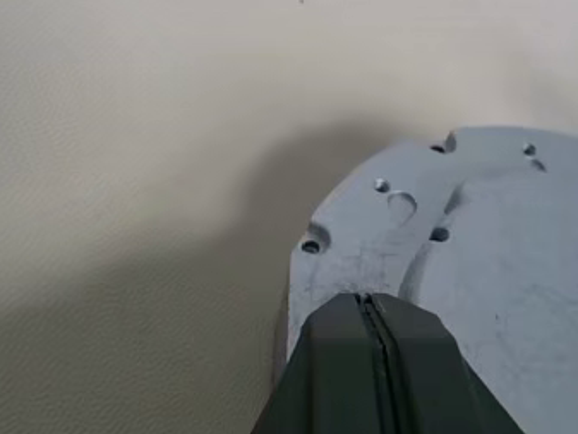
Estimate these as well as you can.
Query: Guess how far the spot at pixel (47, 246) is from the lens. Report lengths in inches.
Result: Close to 4.6 in.
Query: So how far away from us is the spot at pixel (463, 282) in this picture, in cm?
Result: I'd estimate 10.6 cm.
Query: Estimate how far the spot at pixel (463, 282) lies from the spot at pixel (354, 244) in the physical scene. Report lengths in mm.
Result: Roughly 18 mm in a straight line.
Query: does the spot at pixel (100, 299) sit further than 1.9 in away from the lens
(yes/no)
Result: Yes
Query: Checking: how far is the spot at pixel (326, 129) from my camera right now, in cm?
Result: Looks like 16.3 cm.
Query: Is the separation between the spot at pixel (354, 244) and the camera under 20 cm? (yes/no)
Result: Yes
